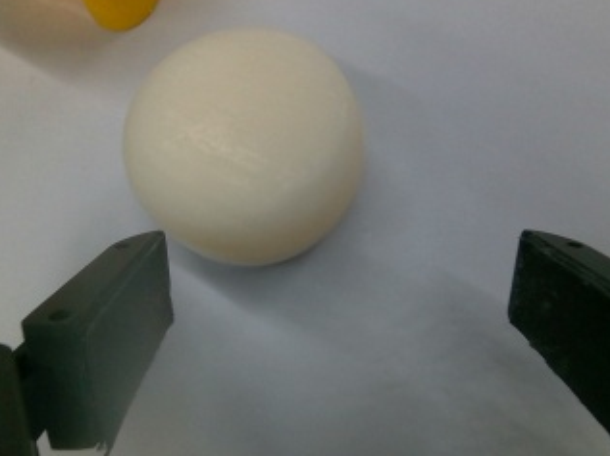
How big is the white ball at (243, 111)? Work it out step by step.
True size: about 6.7 cm
Edge pixels: (243, 29), (243, 264)
Apparent size = 264 - 29 = 235 px
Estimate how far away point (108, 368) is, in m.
0.068
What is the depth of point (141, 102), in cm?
11.5
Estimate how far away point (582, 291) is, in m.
0.072
